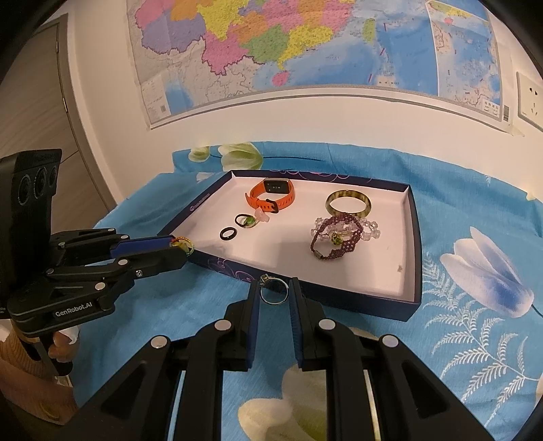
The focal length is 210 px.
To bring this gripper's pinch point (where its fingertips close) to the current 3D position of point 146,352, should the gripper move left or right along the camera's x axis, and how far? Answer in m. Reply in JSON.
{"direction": "left", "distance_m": 0.048}

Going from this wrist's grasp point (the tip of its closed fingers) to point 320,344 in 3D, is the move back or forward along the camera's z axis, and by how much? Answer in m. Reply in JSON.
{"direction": "back", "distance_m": 0.057}

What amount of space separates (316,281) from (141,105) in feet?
2.48

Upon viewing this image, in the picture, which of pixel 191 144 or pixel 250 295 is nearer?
pixel 250 295

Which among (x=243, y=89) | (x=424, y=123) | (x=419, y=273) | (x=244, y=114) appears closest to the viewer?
(x=419, y=273)

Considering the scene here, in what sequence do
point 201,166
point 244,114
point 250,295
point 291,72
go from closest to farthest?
point 250,295 < point 291,72 < point 244,114 < point 201,166

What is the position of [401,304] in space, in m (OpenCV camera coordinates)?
(0.096, 0.052, 0.128)

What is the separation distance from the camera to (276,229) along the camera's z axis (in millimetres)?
258

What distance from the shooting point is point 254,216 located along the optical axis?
0.941ft

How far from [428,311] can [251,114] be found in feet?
1.46

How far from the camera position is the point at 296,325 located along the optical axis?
0.09m

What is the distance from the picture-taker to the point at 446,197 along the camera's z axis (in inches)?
10.15

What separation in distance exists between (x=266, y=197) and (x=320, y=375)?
0.26 m

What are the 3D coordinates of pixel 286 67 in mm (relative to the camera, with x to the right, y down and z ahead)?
(25, -301, 284)

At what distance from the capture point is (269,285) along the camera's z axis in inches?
7.38

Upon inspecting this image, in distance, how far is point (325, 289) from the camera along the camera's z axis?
153mm

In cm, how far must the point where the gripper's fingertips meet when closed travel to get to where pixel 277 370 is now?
6.9

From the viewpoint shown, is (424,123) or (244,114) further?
(244,114)

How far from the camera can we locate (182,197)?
0.37 meters

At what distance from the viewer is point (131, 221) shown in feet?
1.13

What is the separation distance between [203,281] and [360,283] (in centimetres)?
16.3

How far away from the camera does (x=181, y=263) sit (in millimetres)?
148

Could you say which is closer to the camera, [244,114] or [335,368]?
[335,368]

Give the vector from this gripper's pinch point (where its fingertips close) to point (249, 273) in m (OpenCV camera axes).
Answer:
(-0.022, 0.000, 0.059)

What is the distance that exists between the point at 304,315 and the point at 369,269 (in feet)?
0.43

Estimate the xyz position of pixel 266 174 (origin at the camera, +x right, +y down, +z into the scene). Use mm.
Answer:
(-10, -99, 335)

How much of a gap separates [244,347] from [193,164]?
21.88 inches
